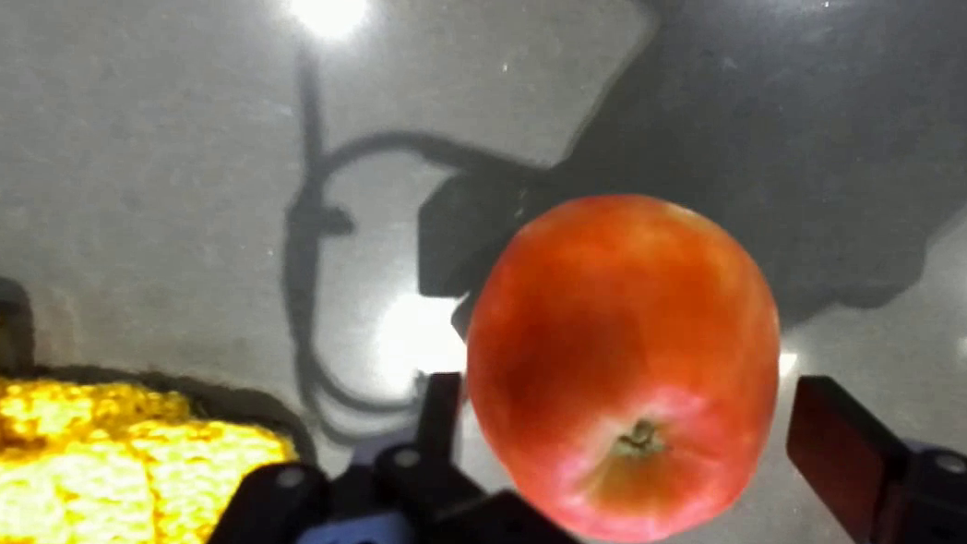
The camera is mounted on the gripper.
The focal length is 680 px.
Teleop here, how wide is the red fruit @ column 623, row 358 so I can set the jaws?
7.2 centimeters
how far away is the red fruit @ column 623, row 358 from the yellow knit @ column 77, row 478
17.3 centimeters
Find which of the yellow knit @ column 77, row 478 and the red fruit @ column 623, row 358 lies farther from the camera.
the yellow knit
